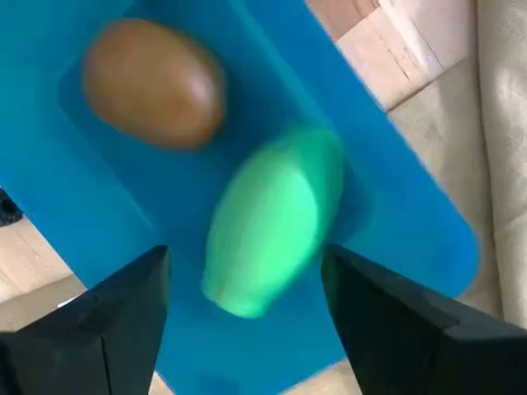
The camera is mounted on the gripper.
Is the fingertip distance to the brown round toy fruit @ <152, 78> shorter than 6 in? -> Yep.
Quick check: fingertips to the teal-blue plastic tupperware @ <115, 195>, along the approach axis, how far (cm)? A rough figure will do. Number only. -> 9
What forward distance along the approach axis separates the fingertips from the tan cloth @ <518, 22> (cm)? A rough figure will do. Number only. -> 7
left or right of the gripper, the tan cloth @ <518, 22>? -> right
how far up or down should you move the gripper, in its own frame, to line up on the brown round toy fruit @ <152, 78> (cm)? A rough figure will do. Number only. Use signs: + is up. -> 5
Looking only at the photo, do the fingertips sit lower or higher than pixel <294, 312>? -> Higher.
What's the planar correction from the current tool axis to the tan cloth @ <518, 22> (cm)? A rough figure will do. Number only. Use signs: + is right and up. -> 12, 7
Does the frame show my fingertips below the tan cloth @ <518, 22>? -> Yep.
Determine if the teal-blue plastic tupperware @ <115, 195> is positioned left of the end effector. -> Yep.
